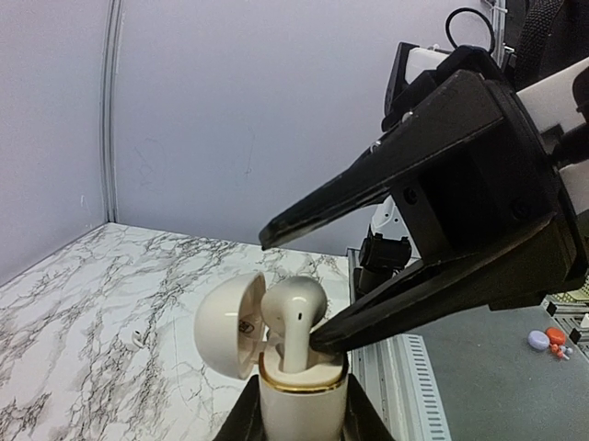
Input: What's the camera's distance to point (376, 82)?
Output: 26.0 in
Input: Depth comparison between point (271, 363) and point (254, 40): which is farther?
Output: point (254, 40)
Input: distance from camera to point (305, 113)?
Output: 27.9 in
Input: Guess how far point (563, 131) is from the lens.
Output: 3.2 in
